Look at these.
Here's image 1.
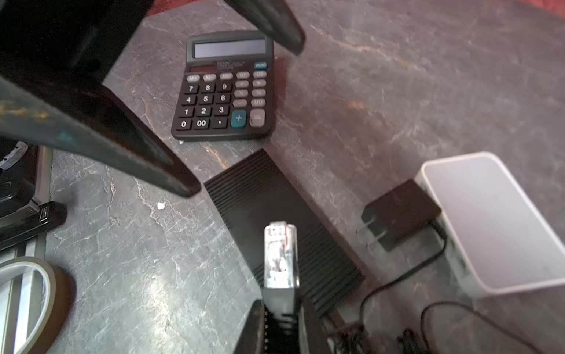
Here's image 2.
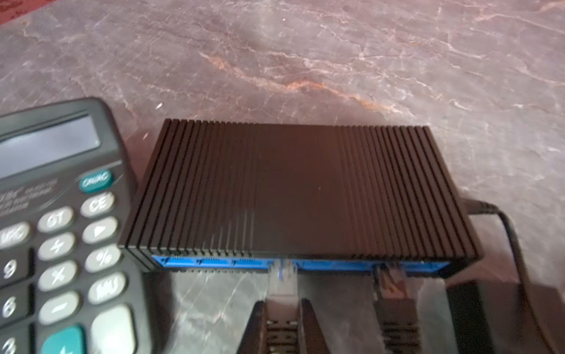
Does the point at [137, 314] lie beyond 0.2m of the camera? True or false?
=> False
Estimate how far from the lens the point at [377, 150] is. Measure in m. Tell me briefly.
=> It's 0.121m away.
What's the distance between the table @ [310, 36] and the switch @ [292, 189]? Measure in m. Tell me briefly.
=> Straight line: 0.186m.
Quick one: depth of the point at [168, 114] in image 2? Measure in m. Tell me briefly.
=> About 0.195m from the camera.
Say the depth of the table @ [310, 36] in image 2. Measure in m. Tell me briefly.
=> It's roughly 0.238m from the lens.
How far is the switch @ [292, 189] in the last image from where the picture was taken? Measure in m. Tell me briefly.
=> Roughly 0.109m.
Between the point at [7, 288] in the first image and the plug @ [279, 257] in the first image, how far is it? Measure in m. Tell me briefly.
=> Approximately 0.281m.
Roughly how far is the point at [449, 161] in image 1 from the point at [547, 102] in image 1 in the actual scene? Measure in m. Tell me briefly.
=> Roughly 0.166m.
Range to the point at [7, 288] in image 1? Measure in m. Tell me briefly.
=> That's 0.217m.
